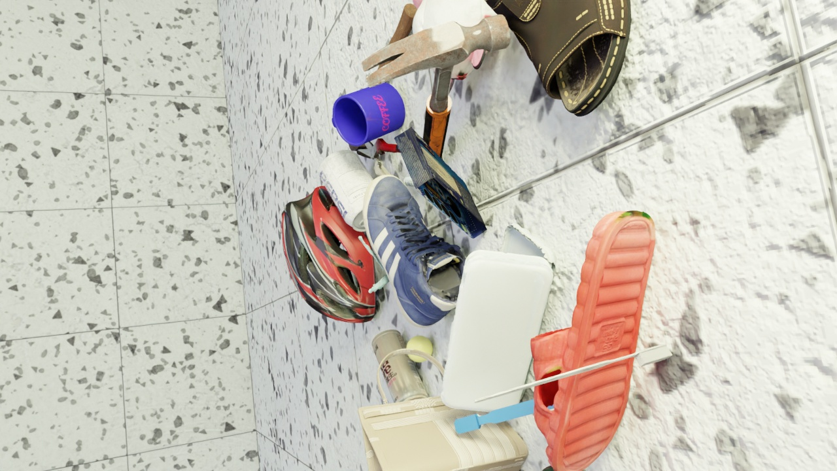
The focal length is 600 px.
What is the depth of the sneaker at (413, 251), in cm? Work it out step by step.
Edge pixels: (379, 176), (448, 313)
True span across the line of sight ≈ 21.0 cm
Span in the image = √((448 - 379)² + (313 - 176)²) = 153 px
Depth = focal length × true span / span in the image = 600 × 21.0 / 153 = 82.4 cm
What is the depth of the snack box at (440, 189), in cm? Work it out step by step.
Edge pixels: (395, 138), (484, 231)
True span across the line of sight ≈ 15.4 cm
Span in the image = √((484 - 395)² + (231 - 138)²) = 129 px
Depth = focal length × true span / span in the image = 600 × 15.4 / 129 = 71.6 cm
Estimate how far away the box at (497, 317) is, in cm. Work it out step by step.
Edge pixels: (518, 225), (479, 411)
True span across the line of sight ≈ 21.9 cm
Span in the image = √((518 - 479)² + (411 - 225)²) = 190 px
Depth = focal length × true span / span in the image = 600 × 21.9 / 190 = 69.2 cm
